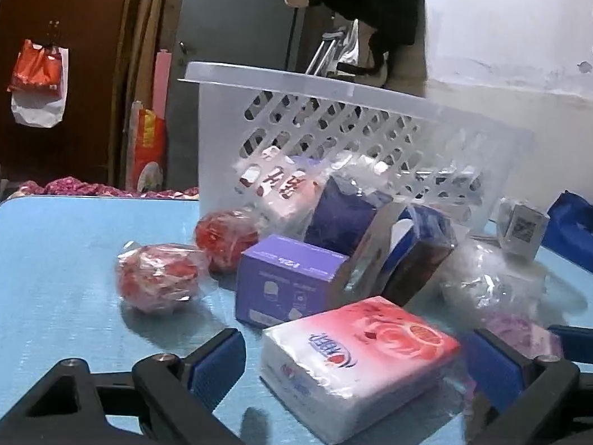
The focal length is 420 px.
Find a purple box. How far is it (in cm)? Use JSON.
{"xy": [284, 278], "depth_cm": 20.5}
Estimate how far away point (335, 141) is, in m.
0.29
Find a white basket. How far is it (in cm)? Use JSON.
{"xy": [450, 159], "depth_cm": 31.8}
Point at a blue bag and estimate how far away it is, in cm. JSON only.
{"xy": [578, 230], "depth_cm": 73.8}
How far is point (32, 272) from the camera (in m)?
0.21
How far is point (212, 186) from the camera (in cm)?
29.5
